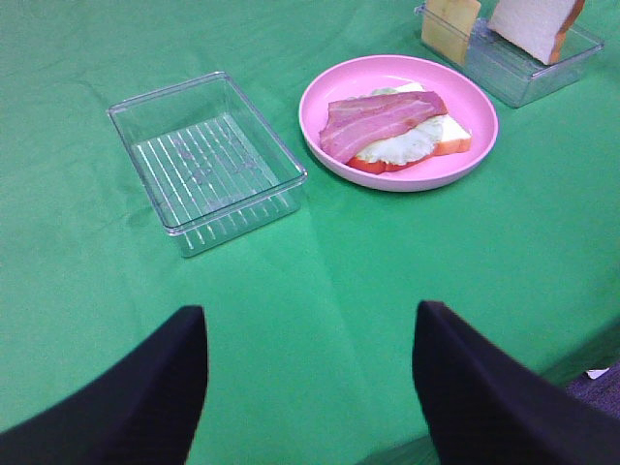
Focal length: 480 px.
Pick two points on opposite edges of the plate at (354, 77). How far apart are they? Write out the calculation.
Physical size ≈ 20.7 cm
Edge pixels: (299, 123), (497, 123)
Apparent size = 497 − 299 = 198 px
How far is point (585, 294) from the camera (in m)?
0.407
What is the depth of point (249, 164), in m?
0.504
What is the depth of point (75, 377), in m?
0.360
